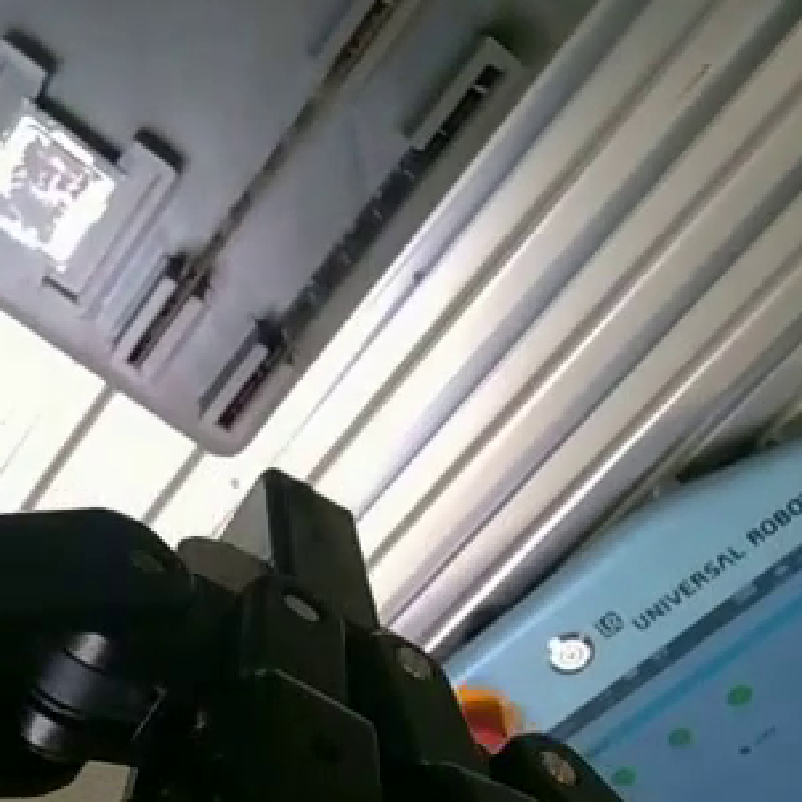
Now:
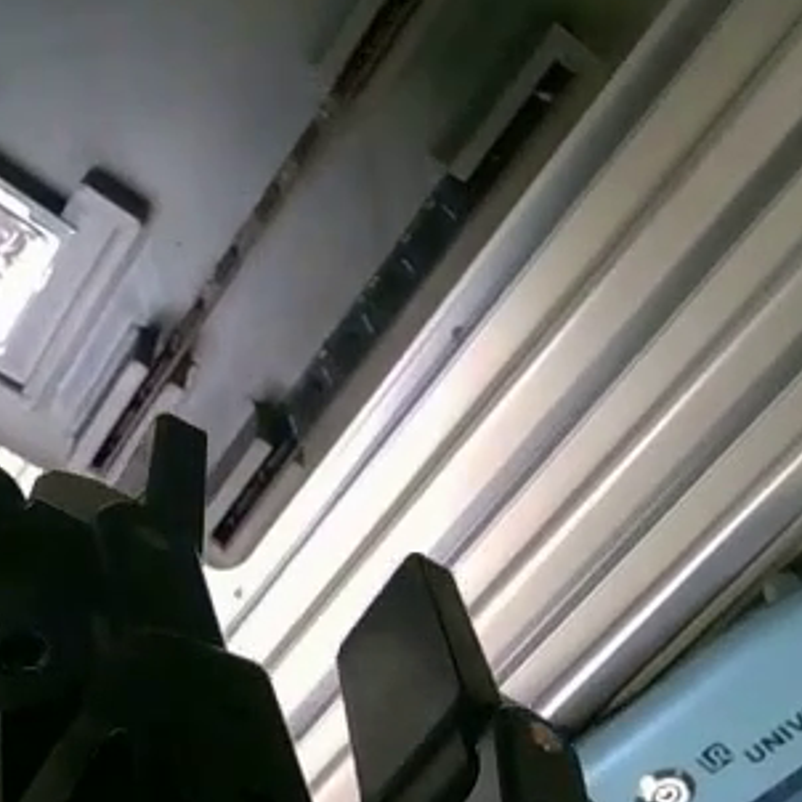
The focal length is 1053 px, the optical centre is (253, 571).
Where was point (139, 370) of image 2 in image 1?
[168, 285]
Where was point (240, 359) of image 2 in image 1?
[246, 286]
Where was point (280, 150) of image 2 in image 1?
[284, 120]
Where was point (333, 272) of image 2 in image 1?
[321, 218]
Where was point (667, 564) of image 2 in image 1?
[579, 470]
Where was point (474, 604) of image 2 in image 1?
[424, 497]
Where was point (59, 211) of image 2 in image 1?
[115, 160]
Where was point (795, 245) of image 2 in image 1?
[678, 215]
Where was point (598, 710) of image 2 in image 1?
[523, 593]
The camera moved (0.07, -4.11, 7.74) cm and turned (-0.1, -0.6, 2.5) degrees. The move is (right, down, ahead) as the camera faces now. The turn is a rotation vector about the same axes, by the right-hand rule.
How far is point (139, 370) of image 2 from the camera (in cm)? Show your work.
Same point in image 1: (168, 285)
Lens distortion: small
With the camera's turn undone = (168, 285) rotated by (0.1, 0.6, -2.5) degrees = (167, 287)
Disparity in y = 287 - 370 = -83 px
Pixels from centre = 287 - 571 = -284 px
Depth = (focal length * move down - pixels from centre * move ahead) / disparity = (1053 * (-4.11) - (-284) * 7.74) / (-83) = (-4327.83 - (-2198.16)) / (-83) = -2129.67 / (-83) = 25.7 cm
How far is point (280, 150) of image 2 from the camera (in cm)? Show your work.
Same point in image 1: (284, 120)
Lens distortion: small
With the camera's turn undone = (284, 120) rotated by (0.1, 0.6, -2.5) degrees = (275, 117)
Disparity in y = 117 - 150 = -33 px
Pixels from centre = 117 - 571 = -454 px
Depth = (focal length * move down - pixels from centre * move ahead) / disparity = (1053 * (-4.11) - (-454) * 7.74) / (-33) = (-4327.83 - (-3513.96)) / (-33) = -813.87 / (-33) = 24.7 cm
